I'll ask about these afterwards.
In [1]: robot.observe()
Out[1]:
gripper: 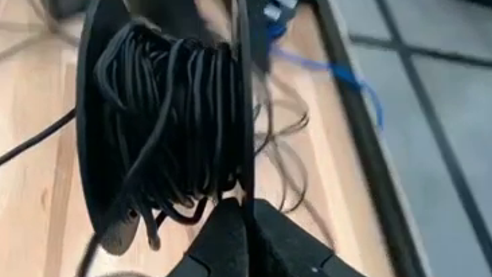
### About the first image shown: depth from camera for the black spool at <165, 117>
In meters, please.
roughly 0.10 m

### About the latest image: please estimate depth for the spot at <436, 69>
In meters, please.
roughly 2.13 m

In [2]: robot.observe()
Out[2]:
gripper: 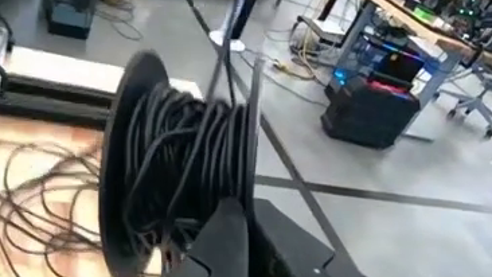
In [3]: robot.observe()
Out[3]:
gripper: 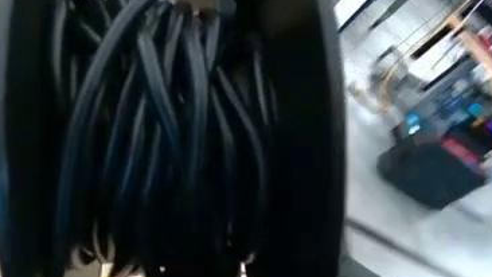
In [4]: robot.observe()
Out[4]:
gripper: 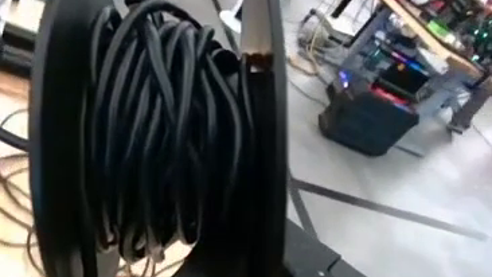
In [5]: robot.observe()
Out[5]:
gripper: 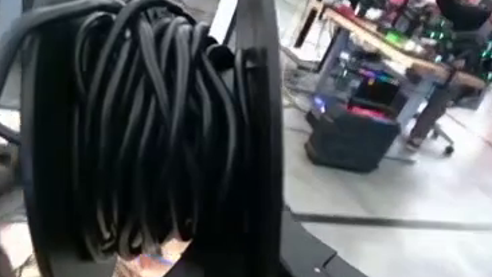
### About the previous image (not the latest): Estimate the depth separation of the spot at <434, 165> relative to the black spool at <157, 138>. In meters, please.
roughly 3.33 m

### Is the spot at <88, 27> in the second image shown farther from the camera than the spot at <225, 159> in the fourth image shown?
yes

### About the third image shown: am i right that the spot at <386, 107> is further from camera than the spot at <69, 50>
yes

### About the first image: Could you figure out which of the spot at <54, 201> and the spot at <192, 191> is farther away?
the spot at <54, 201>

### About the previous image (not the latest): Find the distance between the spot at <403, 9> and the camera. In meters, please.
roughly 3.03 m

